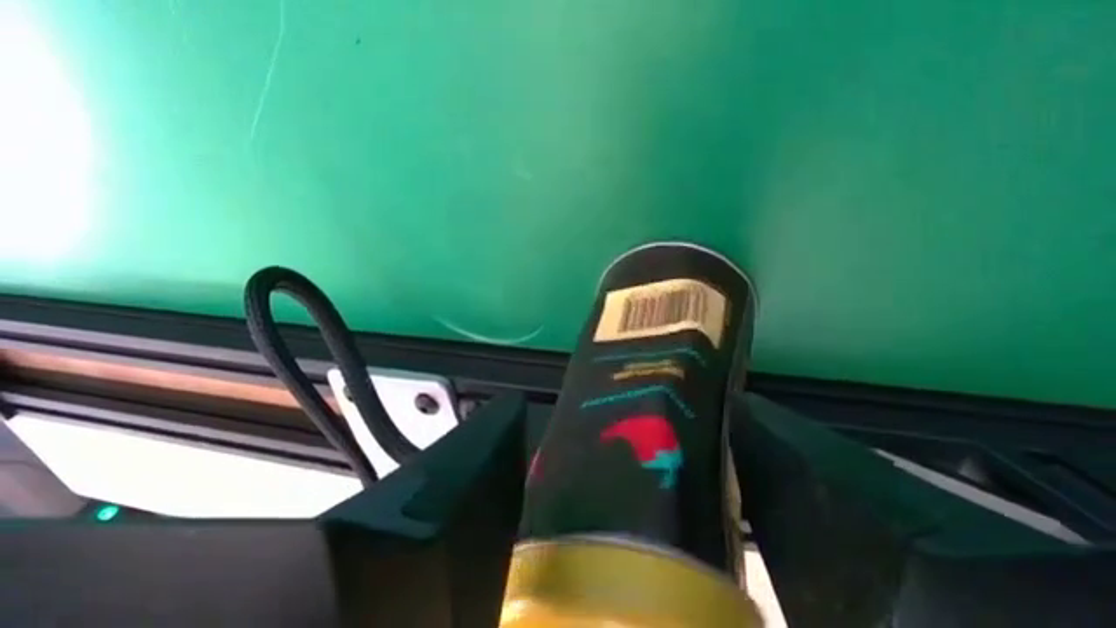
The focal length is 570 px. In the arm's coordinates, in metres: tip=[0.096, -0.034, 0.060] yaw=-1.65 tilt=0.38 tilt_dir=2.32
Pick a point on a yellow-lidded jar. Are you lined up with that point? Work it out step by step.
Yellow-lidded jar: at (649, 435)
Where the gripper would land: (653, 277)
Error right in the picture ≈ 0.006 m
Error up in the picture ≈ -0.006 m
Picture right, in the arm's axes = (cos(yaw), sin(yaw)) = (cos(-1.65), sin(-1.65)) = (-0.079, -0.997)
Picture up, in the arm's axes = (-sin(yaw), cos(yaw)) = (0.997, -0.079)
Move = error right × picture right + error up × picture up = 0.006 × (-0.079, -0.997) + (-0.006) × (0.997, -0.079) = (-0.006, -0.006) m
Target = tip + move = (0.096, -0.034) + (-0.006, -0.006) = (0.090, -0.040) m
Distance to move = √((-0.006)² + (-0.006)²) = 0.008 m
Lined up (within 0.02 m)? 0.008 < 0.02, so yes
